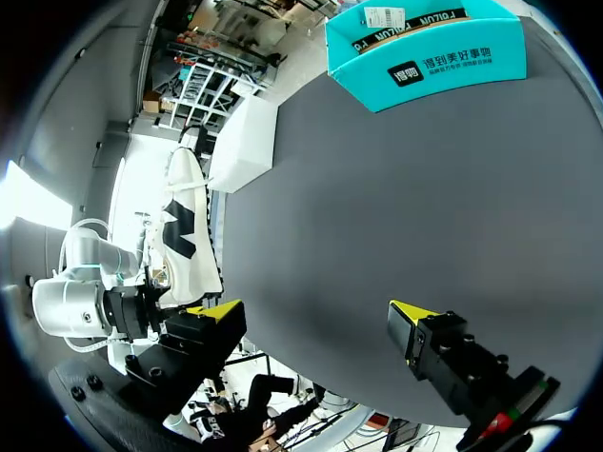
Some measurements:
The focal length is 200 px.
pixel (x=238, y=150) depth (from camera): 0.61 m
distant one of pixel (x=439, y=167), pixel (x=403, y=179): pixel (x=403, y=179)
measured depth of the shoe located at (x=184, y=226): 0.29 m
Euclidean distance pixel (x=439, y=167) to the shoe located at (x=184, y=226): 0.44 m
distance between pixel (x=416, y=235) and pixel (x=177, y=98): 4.58 m
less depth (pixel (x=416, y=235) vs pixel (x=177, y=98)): pixel (x=416, y=235)
